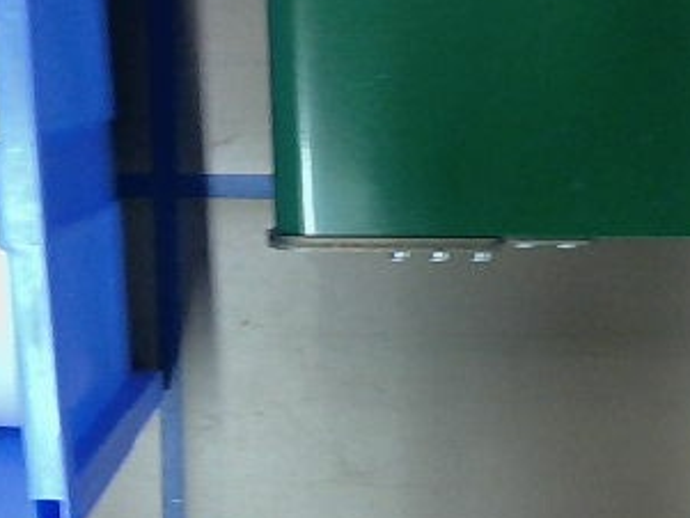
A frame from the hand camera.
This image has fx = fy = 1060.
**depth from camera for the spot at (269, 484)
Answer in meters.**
about 0.46 m

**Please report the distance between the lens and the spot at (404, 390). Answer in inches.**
about 18 in

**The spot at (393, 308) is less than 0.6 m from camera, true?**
yes

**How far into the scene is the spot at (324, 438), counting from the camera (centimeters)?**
about 46 cm

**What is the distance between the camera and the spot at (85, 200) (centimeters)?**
about 38 cm

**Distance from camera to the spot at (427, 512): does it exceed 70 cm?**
no

